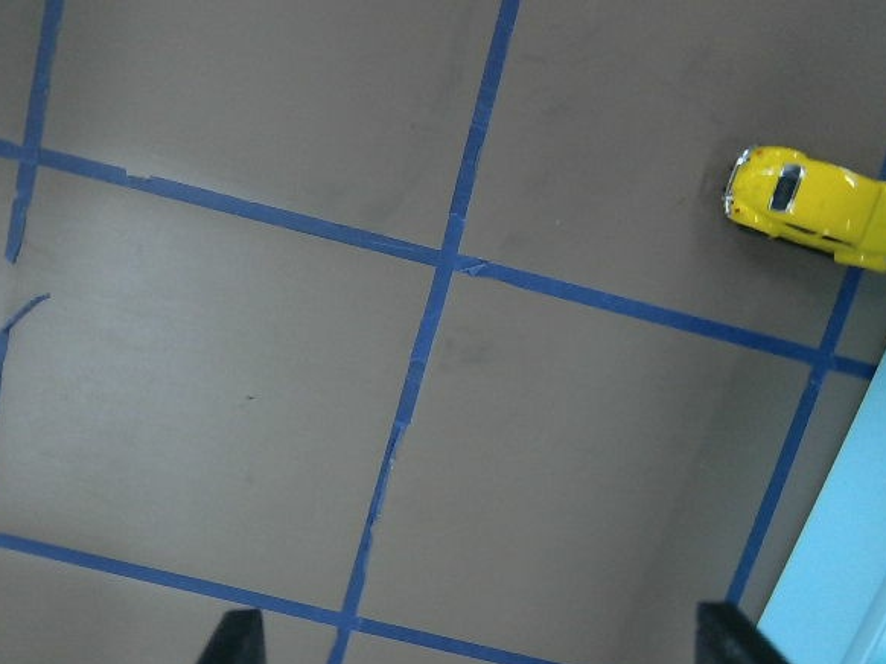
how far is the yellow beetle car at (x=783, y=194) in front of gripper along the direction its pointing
approx. 9.1 in
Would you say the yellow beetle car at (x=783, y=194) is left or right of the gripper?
right
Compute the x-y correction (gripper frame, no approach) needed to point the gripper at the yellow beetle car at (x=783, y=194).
right by 7.0 in / up by 4.9 in
